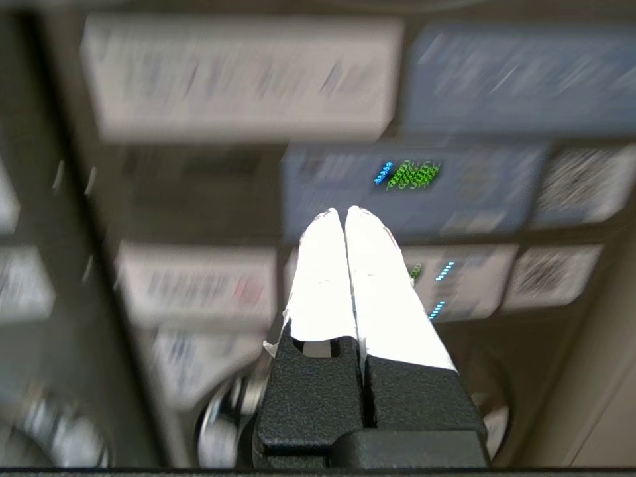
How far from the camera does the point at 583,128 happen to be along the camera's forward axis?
455 mm

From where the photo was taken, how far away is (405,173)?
46.0cm

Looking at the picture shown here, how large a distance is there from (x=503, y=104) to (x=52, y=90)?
46.7 centimetres

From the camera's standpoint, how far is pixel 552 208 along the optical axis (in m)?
0.509

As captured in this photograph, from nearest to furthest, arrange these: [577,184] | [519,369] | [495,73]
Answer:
[495,73] → [577,184] → [519,369]

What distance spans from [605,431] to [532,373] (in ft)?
0.722

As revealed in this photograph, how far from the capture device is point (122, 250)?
0.519 meters

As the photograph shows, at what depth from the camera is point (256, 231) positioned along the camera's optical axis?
1.617ft

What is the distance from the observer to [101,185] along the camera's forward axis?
0.479 meters

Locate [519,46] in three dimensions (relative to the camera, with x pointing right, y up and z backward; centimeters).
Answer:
(18.6, 17.7, -39.8)

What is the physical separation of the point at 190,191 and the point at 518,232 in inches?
15.23

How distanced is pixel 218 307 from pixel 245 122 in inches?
9.92

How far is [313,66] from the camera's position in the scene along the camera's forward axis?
1.301 ft

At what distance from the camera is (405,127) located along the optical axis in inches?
16.99

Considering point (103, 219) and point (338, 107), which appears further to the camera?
point (103, 219)

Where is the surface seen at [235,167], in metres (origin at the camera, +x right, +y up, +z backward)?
(-0.087, 0.075, -0.450)

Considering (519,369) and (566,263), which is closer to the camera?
(566,263)

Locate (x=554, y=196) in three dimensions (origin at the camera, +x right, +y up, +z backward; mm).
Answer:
(272, 49, -499)

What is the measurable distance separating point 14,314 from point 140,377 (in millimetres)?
220

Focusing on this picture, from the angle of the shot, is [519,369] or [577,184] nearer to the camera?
[577,184]

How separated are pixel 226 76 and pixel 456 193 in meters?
0.271

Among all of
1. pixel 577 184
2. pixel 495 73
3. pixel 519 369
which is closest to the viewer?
pixel 495 73

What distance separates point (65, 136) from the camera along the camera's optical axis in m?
0.475
